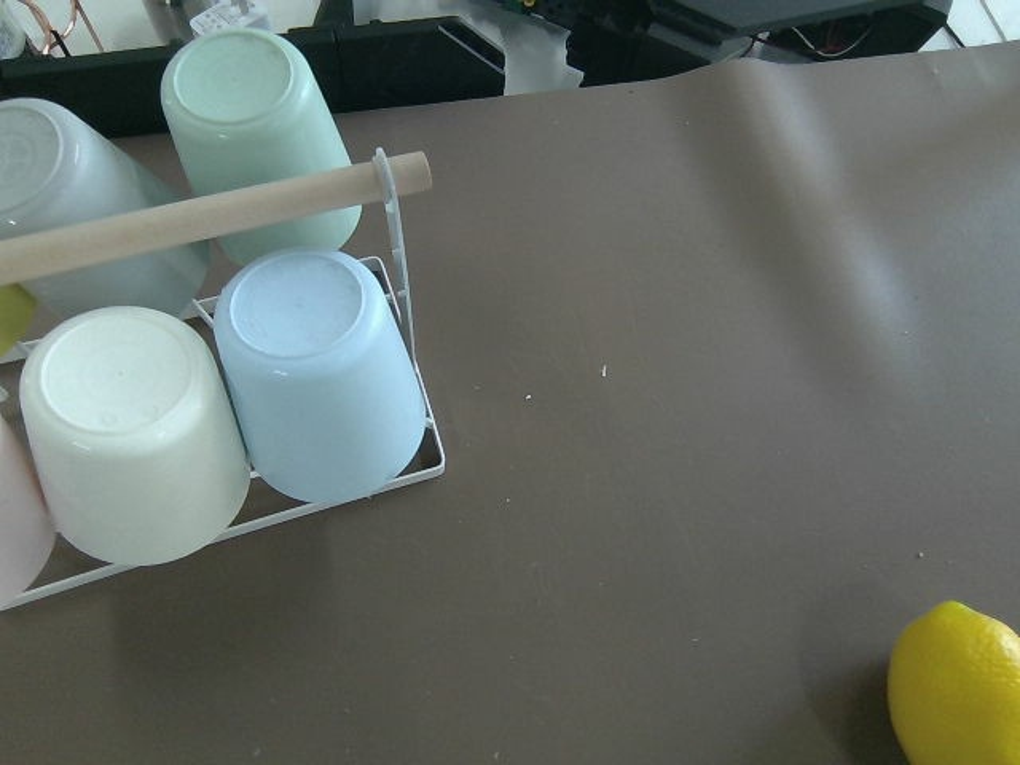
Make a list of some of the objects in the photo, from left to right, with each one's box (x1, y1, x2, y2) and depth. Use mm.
1. white wire cup rack: [0, 148, 446, 610]; 254 mm
2. white cup: [0, 99, 210, 317]; 258 mm
3. white cup: [0, 419, 56, 606]; 268 mm
4. white cup: [21, 308, 250, 564]; 229 mm
5. white cup: [161, 29, 360, 265]; 280 mm
6. light blue cup: [215, 249, 426, 504]; 247 mm
7. yellow lemon: [888, 601, 1020, 765]; 331 mm

